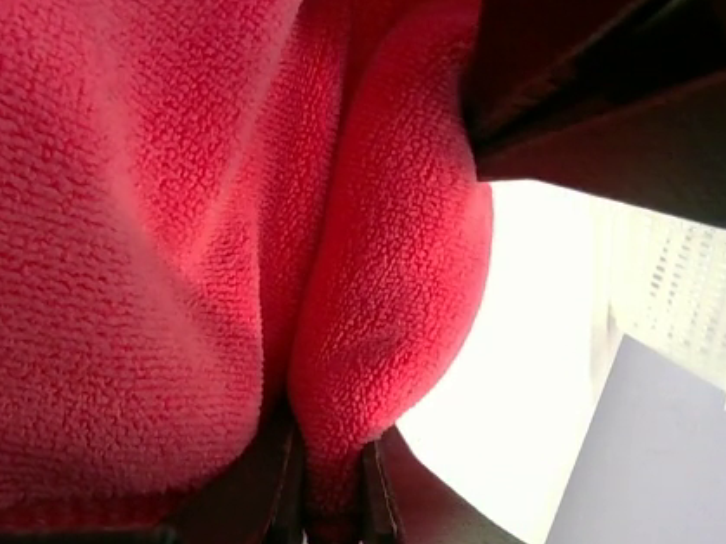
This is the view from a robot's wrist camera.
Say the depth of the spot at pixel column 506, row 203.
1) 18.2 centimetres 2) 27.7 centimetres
2

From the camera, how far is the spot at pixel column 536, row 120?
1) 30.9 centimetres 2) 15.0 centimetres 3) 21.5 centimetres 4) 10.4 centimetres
4

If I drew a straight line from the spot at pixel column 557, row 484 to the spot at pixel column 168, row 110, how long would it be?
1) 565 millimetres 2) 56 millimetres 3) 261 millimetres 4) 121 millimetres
1

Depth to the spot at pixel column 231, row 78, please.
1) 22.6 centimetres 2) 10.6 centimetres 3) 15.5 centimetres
2

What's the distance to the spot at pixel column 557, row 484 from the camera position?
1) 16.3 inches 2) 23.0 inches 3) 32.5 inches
2

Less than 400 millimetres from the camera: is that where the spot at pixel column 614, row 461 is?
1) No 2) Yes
1

